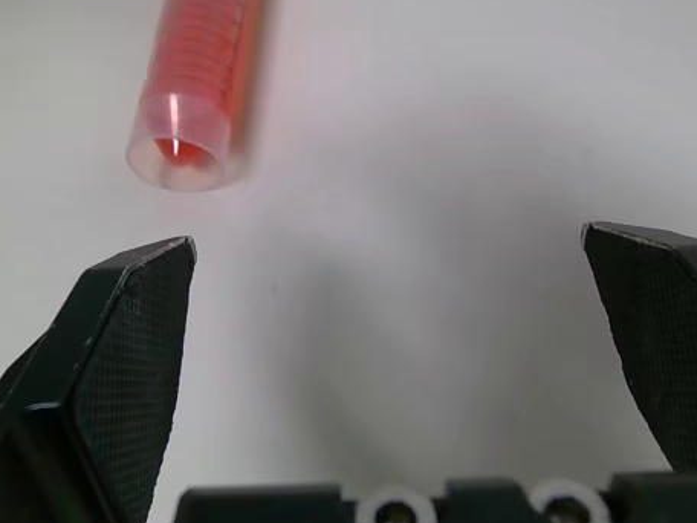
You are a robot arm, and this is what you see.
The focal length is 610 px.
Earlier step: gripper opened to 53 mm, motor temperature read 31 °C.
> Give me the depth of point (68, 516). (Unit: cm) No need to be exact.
6
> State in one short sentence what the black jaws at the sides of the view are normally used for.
They are normally used for gripping and holding objects.
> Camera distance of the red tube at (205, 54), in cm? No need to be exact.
17
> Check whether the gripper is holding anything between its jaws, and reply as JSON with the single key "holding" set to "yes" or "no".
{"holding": "no"}
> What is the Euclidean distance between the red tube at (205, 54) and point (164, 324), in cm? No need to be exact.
11
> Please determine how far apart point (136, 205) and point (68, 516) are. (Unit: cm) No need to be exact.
12
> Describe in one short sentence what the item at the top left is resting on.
The tube is lying on a plain, pale surface.
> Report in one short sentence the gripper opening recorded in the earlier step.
The gripper was opened to 53 mm.
